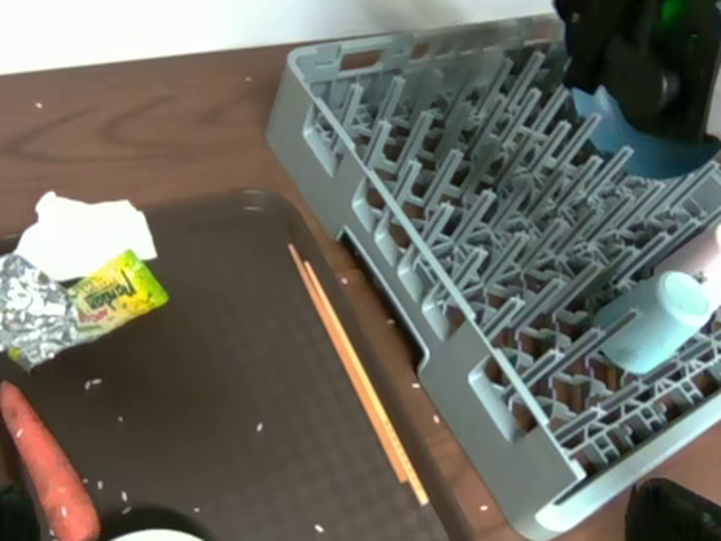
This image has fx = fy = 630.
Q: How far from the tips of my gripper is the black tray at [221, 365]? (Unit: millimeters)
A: about 429 mm
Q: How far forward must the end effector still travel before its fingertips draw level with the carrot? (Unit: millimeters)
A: about 229 mm
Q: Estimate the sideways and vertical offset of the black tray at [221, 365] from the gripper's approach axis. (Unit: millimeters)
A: 93 mm to the left, 208 mm down
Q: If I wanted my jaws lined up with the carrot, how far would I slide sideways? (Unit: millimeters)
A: 172 mm to the left
